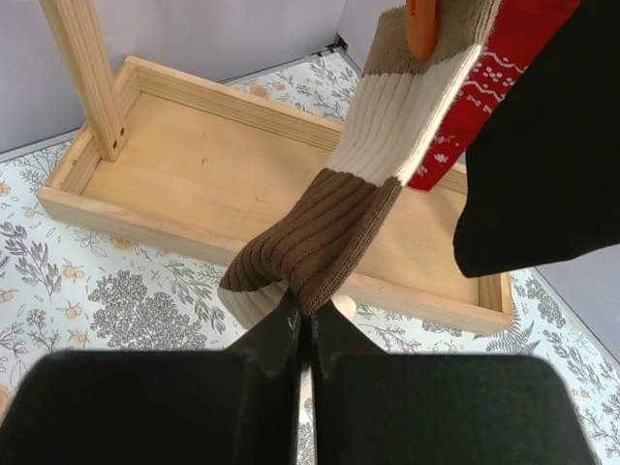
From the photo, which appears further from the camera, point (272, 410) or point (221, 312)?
point (221, 312)

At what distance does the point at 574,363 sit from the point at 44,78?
79.8cm

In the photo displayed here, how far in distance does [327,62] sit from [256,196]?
0.320 meters

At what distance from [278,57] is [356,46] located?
14.7 cm

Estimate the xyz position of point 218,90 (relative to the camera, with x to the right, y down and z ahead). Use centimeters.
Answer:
(-12.6, -20.1, 52.0)

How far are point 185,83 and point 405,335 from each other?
44.8 centimetres

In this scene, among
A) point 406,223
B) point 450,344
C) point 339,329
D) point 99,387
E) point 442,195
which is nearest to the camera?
point 99,387

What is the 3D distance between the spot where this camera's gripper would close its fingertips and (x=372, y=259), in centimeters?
37.7

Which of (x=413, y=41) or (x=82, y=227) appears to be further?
(x=82, y=227)

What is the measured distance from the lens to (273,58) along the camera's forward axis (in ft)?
2.216

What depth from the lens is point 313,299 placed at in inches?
4.27

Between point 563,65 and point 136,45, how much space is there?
1.614ft

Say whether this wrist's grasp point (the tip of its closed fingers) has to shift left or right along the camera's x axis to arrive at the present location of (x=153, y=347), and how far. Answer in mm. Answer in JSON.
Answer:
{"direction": "left", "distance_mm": 169}

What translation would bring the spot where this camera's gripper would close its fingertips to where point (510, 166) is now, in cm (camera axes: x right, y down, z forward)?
(18.2, -8.3, 19.3)

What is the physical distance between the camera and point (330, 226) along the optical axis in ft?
0.418

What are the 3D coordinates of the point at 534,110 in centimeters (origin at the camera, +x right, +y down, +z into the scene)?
(18.4, -10.3, 30.9)

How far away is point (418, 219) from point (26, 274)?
1.634ft

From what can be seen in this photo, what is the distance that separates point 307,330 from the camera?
9.4 cm

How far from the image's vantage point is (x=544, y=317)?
554 millimetres

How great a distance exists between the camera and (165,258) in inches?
17.90

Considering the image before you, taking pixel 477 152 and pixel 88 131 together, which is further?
pixel 88 131

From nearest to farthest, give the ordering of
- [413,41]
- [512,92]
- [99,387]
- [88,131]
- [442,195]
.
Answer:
[99,387] < [413,41] < [512,92] < [88,131] < [442,195]

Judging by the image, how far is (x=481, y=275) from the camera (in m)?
0.343

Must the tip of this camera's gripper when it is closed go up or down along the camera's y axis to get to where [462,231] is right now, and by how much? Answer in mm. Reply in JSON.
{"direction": "up", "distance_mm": 24}

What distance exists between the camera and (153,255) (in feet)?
1.485

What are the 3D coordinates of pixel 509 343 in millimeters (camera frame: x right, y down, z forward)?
(274, 147, 520)

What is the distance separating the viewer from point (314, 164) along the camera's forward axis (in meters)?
0.560
